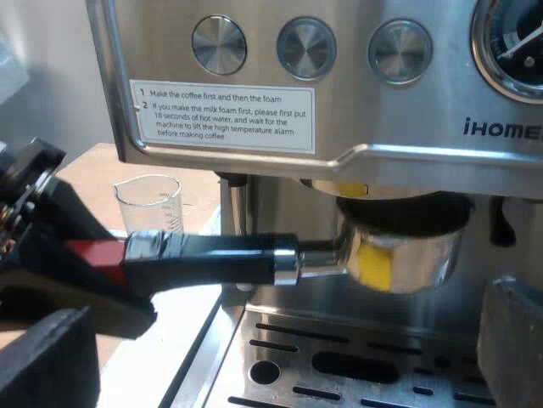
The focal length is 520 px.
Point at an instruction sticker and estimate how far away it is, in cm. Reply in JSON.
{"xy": [222, 116], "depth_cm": 19.4}
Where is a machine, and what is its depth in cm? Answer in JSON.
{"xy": [382, 127], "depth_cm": 18.2}
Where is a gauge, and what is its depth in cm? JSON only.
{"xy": [513, 43], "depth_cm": 16.1}
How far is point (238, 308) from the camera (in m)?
0.384
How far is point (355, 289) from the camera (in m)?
0.355
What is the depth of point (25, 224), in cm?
25.0
